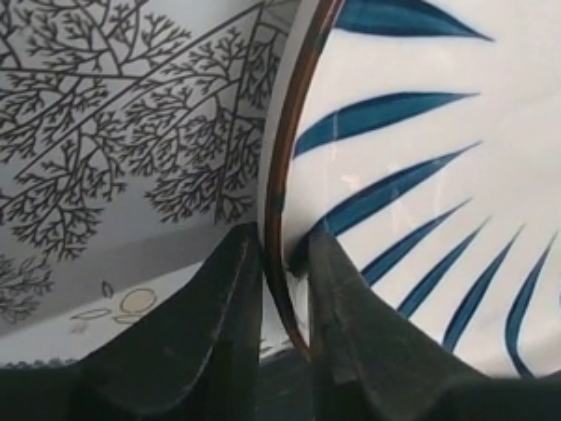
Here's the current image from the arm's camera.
Camera-to-point (x=446, y=97) range, in centimetres? Return JSON.
=> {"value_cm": 14.8}
How far is point (x=148, y=36) from where the picture was taken, in centimetres? Return JSON.
=> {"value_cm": 11.4}
what is distance of point (x=157, y=122) to the camera
I need it in centimetres. Return JSON.
=> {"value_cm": 12.5}
I need to know which is nearer the camera, point (x=183, y=276) or point (x=554, y=326). Return JSON.
=> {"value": "point (x=183, y=276)"}
Point (x=157, y=122) and point (x=148, y=36): distance, in centimetres? Return JSON.
=> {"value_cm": 1.7}
Point (x=183, y=276) to point (x=232, y=123), how far, in centimetres? Return JSON.
=> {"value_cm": 3.8}
Range to point (x=232, y=123), in centimetres? Return JSON.
=> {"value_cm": 13.3}
What's the depth to point (x=209, y=386), in centimetres? Return JSON.
=> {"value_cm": 7.3}
